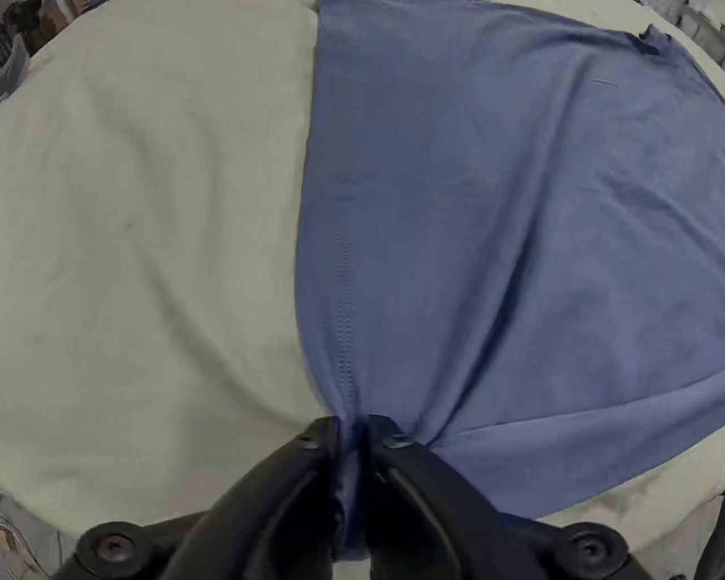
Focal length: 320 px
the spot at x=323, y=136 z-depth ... 15 cm
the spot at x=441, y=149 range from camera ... 15 cm
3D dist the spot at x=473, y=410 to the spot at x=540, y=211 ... 11 cm
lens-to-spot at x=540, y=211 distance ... 15 cm
